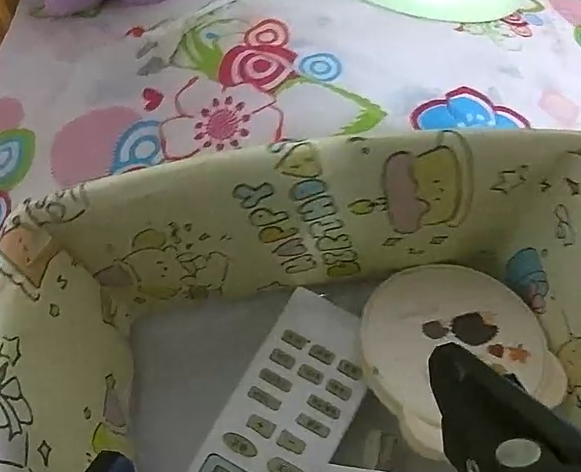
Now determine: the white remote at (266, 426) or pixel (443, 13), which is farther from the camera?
Pixel (443, 13)
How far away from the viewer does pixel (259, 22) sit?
31.6 cm
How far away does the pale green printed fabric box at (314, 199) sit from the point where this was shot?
14.9 cm
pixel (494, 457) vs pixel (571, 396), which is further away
Pixel (571, 396)
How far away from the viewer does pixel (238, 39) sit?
30.8 cm
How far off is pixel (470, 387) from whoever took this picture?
8.6 cm
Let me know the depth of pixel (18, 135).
27.6 cm
